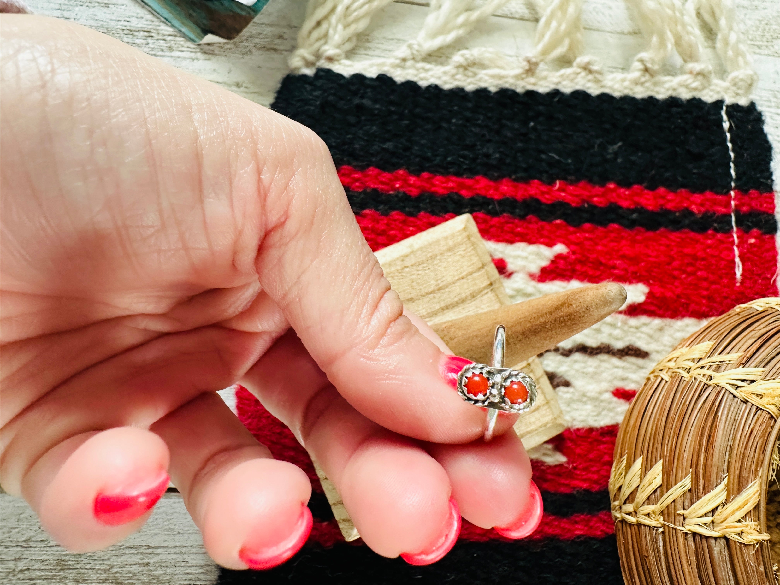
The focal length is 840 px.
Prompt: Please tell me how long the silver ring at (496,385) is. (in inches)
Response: 0.8in

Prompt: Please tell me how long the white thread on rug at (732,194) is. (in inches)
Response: 2.1in

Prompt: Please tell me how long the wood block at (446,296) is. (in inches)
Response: 3.4in

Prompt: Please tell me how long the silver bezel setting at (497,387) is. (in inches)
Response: 0.6in

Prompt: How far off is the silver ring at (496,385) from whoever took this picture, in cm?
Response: 14.9cm

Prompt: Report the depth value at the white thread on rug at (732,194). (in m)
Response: 0.245m

